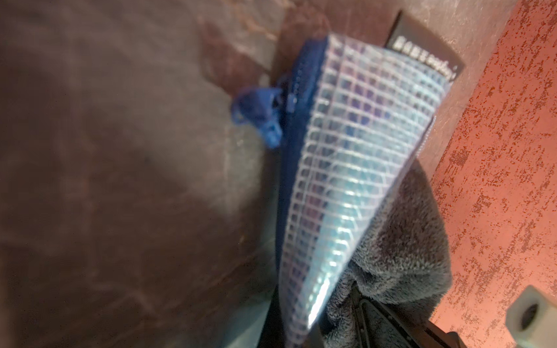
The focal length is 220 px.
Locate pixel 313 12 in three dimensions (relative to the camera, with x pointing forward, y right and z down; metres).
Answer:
(0.049, 0.008, -0.034)

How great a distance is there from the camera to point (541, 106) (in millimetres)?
405

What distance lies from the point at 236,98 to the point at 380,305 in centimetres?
18.7

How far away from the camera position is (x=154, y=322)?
0.05 meters

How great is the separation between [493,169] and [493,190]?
0.146ft

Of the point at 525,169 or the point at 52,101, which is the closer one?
the point at 52,101

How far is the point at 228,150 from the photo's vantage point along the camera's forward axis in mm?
48

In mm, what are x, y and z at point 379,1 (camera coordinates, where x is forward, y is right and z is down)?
(65, 31, -50)

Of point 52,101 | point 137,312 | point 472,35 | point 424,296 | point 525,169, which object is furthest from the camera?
point 525,169

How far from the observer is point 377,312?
0.17m

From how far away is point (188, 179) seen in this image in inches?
1.71

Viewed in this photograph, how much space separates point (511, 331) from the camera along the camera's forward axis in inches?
5.75

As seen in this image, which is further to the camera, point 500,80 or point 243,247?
point 500,80

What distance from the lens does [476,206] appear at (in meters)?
0.48

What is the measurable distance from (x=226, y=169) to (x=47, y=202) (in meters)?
0.03

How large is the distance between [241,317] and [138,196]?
0.06 metres

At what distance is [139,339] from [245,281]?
0.099 ft

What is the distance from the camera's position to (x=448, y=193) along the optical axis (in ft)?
1.67

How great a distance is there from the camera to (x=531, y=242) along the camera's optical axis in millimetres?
426

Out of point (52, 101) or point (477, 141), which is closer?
point (52, 101)

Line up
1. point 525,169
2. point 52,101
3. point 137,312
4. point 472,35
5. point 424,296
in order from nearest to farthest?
point 52,101, point 137,312, point 424,296, point 472,35, point 525,169

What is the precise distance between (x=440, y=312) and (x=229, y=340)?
67.0 cm

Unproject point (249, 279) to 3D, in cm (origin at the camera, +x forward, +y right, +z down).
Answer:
(7.5, -0.9, 3.3)
